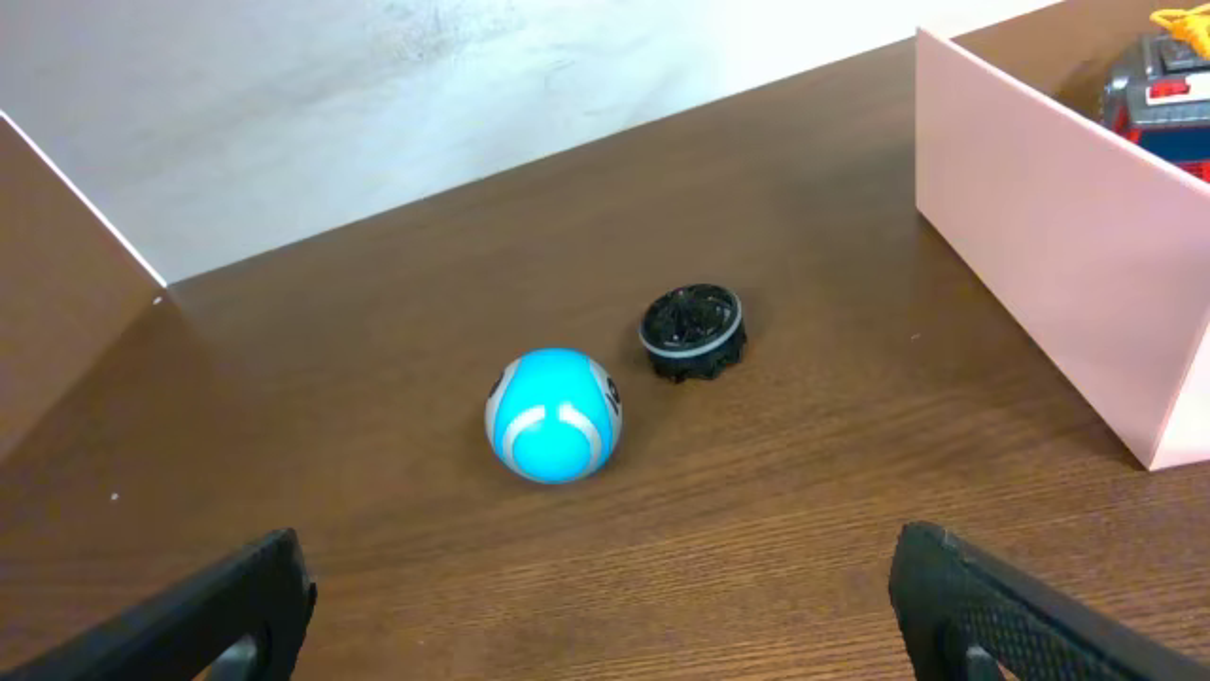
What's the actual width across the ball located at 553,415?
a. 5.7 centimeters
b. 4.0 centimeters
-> a. 5.7 centimeters
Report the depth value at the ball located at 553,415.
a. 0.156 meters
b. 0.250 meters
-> b. 0.250 meters
